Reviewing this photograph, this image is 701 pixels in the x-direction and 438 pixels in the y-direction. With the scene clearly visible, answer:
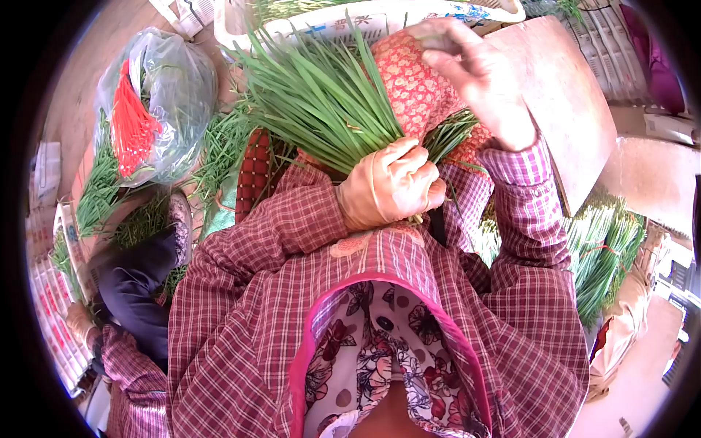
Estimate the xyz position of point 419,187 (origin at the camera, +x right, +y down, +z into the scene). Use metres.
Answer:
(0.050, -0.038, 0.211)

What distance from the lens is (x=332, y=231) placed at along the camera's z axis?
24.9 cm

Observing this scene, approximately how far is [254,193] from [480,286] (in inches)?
16.41

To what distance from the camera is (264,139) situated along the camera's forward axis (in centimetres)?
35.6

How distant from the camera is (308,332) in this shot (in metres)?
0.107

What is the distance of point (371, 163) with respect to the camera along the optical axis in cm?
21.0

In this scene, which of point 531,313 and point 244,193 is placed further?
point 244,193

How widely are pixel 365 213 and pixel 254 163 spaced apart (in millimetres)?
257

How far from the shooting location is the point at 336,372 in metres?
0.127

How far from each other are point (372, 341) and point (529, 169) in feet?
0.644

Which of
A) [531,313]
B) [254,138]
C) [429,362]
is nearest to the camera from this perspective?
[429,362]

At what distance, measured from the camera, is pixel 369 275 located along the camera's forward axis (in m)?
0.115

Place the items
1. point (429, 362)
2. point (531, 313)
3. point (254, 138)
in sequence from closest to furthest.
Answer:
point (429, 362), point (531, 313), point (254, 138)

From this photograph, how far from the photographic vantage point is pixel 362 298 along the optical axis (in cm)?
19.4

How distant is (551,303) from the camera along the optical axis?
0.534ft

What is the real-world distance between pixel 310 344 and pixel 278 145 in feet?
1.190

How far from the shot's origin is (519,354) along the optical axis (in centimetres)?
13.5

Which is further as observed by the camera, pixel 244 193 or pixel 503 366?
pixel 244 193

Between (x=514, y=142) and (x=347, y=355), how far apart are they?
216 millimetres

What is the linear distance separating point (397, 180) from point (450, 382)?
0.587ft

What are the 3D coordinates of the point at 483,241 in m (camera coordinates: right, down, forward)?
(0.293, 0.035, 0.517)

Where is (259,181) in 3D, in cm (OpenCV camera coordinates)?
(-19.9, -8.5, 37.5)
